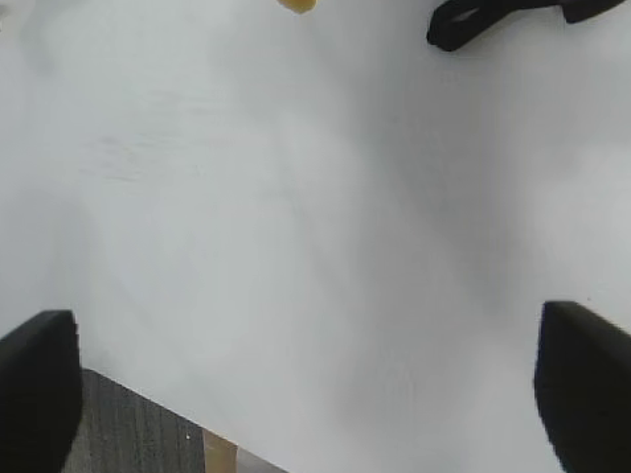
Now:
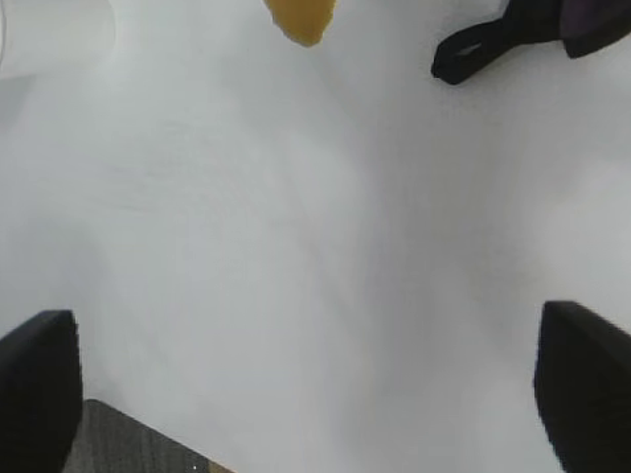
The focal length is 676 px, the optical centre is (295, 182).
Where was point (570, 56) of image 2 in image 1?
[569, 22]
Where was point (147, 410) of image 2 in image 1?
[139, 379]
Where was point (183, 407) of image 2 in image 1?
[175, 377]
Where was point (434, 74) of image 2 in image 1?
[430, 41]
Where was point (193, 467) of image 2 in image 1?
[187, 435]
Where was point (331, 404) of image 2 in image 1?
[323, 374]
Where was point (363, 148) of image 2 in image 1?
[356, 117]
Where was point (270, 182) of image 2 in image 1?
[262, 152]
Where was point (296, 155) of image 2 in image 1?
[289, 124]
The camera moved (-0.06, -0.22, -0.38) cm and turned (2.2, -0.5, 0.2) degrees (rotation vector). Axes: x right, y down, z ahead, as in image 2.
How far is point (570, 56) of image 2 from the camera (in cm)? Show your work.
Same point in image 1: (569, 22)
Lens distortion: small
Corrected for the turn = (569, 22) rotated by (-2.2, 0.5, -0.2) degrees = (573, 48)
Parallax in y = 48 - 56 = -8 px, too small to triangulate
Estimated depth ≈ 24.0 cm
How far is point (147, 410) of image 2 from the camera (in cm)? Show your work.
Same point in image 1: (139, 379)
Lens distortion: small
Corrected for the turn = (139, 379) rotated by (-2.2, 0.5, -0.2) degrees = (144, 408)
Parallax in x = 144 - 147 = -3 px, too small to triangulate
Estimated depth ≈ 45.7 cm
